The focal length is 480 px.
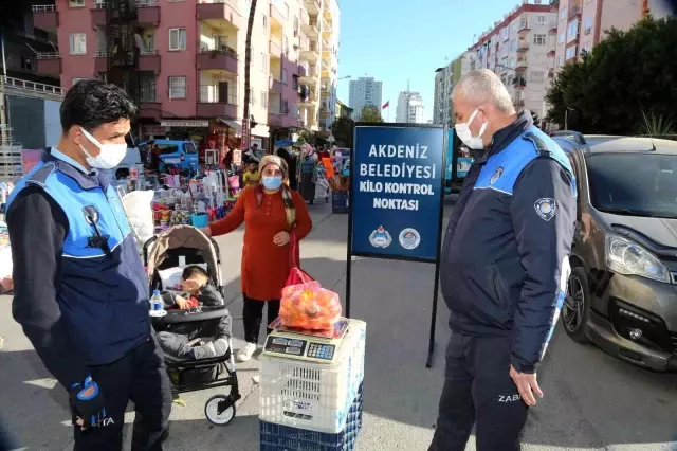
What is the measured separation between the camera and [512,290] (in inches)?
86.5

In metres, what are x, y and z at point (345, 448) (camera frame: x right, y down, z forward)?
(0.04, 1.32, 2.87)

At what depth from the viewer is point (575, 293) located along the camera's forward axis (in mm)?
4887

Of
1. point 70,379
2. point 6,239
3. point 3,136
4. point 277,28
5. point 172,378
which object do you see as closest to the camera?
point 70,379

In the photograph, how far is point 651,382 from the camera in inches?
164

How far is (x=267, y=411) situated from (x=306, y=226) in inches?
77.4

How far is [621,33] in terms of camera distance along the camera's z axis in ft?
89.9

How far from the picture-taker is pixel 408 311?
5980 millimetres

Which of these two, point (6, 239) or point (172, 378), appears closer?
point (172, 378)

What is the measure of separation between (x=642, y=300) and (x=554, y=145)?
2341 mm

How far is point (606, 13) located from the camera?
52.3 meters

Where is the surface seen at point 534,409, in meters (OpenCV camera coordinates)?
(1.52, 1.42, 3.74)

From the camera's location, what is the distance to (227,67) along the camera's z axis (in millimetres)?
32969

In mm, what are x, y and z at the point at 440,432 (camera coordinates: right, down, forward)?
(568, 1150, 2684)

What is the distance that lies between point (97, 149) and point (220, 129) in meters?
34.7

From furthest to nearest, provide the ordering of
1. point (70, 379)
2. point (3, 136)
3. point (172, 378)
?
point (3, 136) → point (172, 378) → point (70, 379)

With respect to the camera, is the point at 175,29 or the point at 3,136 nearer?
the point at 3,136

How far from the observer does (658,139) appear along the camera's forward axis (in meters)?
6.18

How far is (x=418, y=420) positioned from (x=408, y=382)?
60cm

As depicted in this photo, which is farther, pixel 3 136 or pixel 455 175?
pixel 3 136

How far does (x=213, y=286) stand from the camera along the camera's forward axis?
4113 millimetres

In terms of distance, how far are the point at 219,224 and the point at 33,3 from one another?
1653 inches

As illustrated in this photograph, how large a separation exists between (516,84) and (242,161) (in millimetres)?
71125
